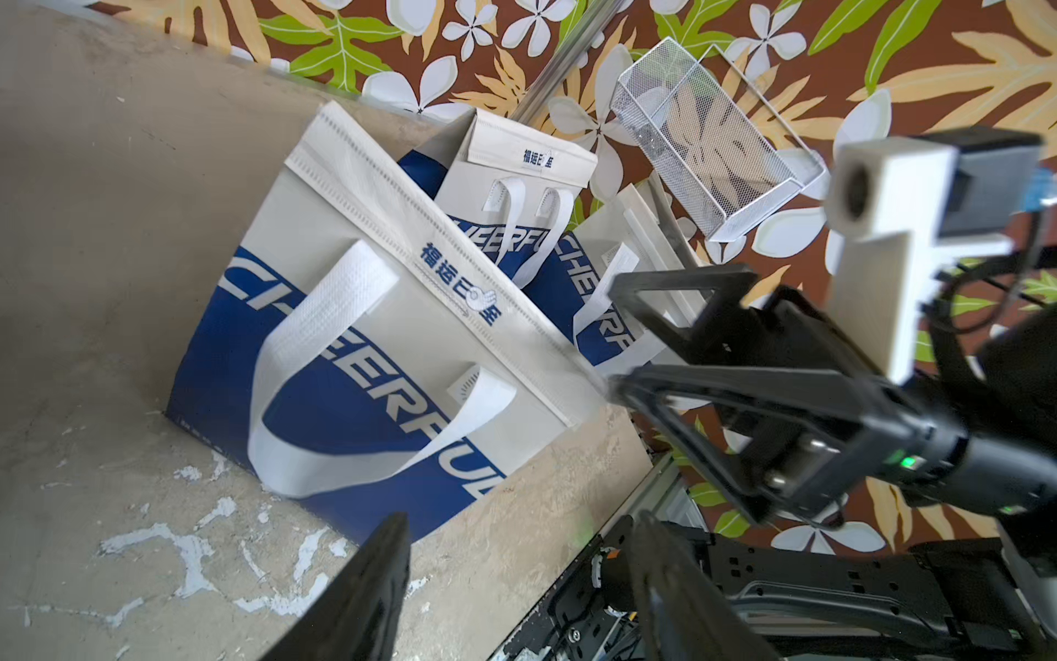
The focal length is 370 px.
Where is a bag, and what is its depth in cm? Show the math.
Location: (376, 375)
Edges: (239, 246), (483, 494)
Apparent size = √((483 − 239)² + (494 − 246)²) = 348 px
Real size ≈ 19.0 cm
Depth = focal length × real size / apparent size = 370 × 19.0 / 348 = 20.2 cm
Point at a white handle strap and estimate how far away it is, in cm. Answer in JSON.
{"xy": [567, 198], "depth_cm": 39.8}
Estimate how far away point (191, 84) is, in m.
0.419
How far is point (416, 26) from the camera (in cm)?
57.6
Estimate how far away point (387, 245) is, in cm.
17.0
